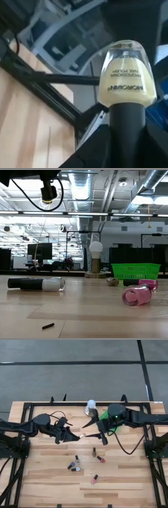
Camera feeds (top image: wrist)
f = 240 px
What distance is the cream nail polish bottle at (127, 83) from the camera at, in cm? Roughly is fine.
~11 centimeters
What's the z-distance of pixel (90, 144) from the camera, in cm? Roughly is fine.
~8 centimeters
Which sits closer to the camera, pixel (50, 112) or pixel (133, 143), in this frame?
Pixel (133, 143)
